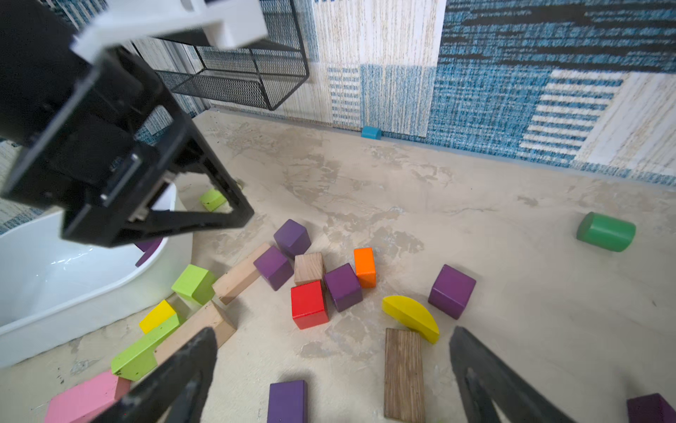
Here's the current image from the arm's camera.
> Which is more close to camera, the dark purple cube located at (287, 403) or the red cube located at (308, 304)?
The dark purple cube
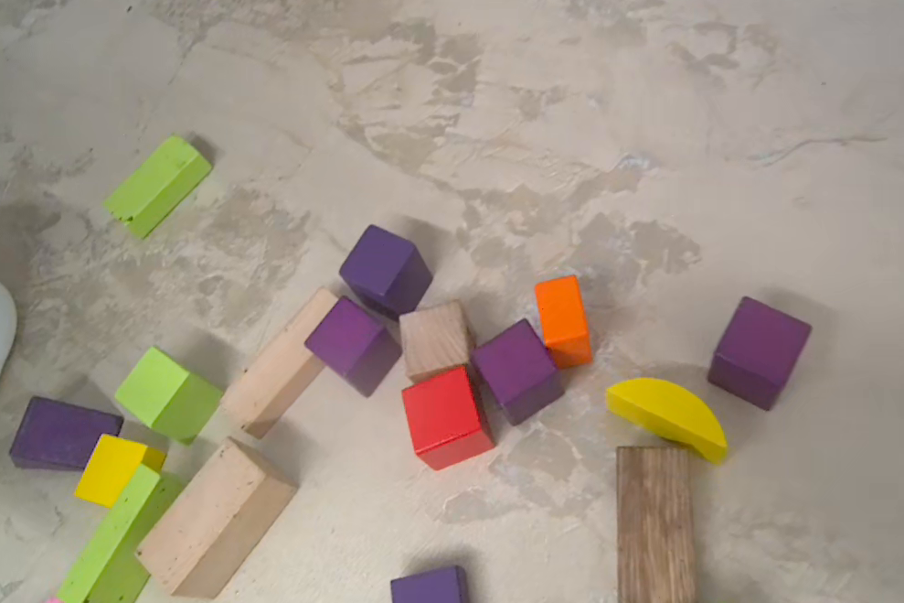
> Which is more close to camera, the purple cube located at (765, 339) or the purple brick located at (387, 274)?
The purple cube
